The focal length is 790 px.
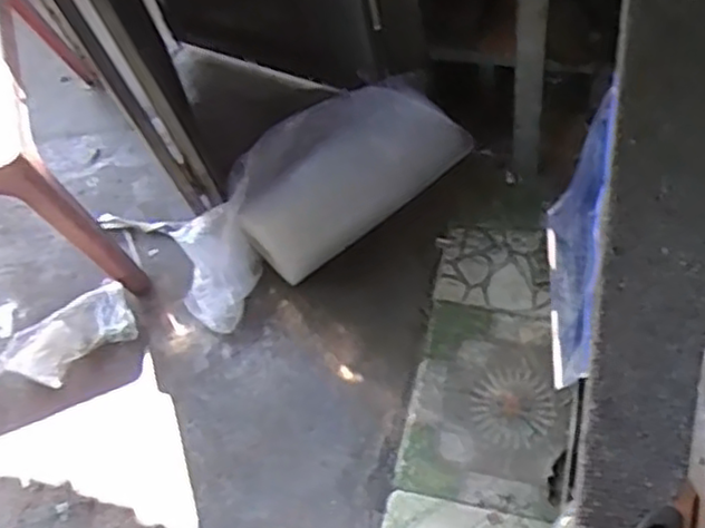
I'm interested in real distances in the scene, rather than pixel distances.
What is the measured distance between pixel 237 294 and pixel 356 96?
0.521 meters

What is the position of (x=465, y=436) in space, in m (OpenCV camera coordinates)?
(0.222, 0.337, 1.538)

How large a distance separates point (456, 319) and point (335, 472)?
15.97 inches

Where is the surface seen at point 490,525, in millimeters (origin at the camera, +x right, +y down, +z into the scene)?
(254, 482, 1450)

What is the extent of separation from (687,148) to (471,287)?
43.59 inches

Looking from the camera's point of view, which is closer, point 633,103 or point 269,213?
point 633,103

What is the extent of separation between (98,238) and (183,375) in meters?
0.326

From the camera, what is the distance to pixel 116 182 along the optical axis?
184.0 centimetres

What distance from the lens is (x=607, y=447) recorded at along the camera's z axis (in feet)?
1.627

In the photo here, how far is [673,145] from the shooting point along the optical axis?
0.589m

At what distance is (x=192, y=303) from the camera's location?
5.510 ft

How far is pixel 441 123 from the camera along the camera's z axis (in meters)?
1.712

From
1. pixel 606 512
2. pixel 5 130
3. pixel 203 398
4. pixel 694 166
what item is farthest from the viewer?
pixel 203 398

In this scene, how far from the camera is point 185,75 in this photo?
78.94 inches

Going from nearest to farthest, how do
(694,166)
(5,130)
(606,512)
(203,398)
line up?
(606,512) → (694,166) → (5,130) → (203,398)

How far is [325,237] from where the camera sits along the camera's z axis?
1739mm

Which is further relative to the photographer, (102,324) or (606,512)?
(102,324)

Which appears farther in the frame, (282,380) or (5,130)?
(282,380)

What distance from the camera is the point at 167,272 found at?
1.796 meters

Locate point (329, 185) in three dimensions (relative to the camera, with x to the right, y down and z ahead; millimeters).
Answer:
(-50, -173, 1730)

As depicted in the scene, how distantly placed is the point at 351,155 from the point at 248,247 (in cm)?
30.5

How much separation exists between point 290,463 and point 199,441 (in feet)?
0.633

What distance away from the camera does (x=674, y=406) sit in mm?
498
